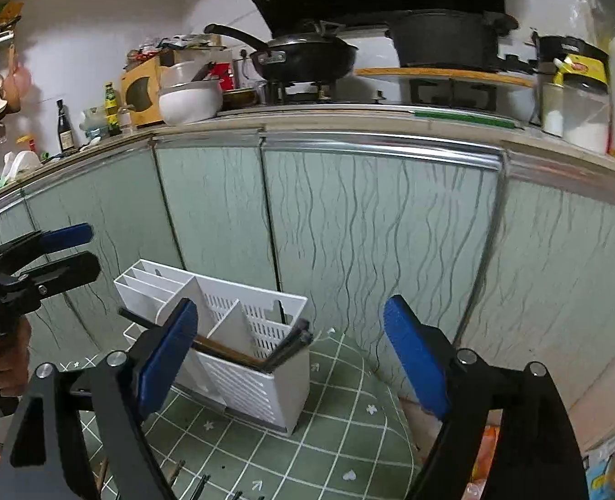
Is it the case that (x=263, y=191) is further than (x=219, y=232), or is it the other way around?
(x=219, y=232)

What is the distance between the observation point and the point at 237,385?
25.3 centimetres

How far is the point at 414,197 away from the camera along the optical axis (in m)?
0.425

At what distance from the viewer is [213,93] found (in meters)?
0.641

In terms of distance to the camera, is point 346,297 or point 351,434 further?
point 346,297

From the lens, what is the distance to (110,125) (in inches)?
37.00

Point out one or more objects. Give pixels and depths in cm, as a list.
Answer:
- green mat (315, 449): 28.6 cm

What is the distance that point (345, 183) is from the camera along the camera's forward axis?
0.482 m

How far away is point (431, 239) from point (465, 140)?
175mm

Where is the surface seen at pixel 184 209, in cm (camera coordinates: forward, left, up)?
(79.8, 37.9, 12.2)

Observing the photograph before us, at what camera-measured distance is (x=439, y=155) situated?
370 mm

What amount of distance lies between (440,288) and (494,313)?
0.119m

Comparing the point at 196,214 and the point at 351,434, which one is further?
the point at 196,214

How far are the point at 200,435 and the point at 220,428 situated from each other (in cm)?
3.0

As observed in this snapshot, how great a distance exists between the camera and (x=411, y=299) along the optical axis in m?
0.520

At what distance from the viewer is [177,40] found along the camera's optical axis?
75.2 cm

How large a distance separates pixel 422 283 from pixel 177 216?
0.748m

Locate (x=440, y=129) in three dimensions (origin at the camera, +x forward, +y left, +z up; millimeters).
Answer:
(351, -198, 172)
